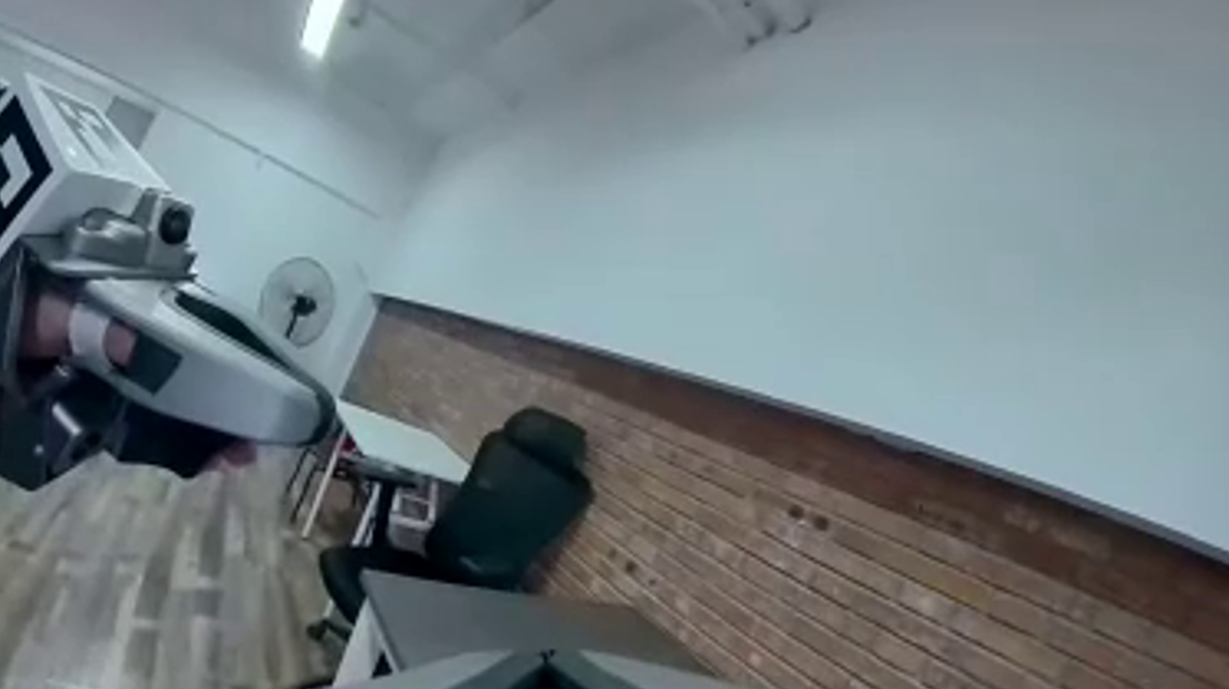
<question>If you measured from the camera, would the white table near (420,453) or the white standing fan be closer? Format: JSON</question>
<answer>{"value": "white table"}</answer>
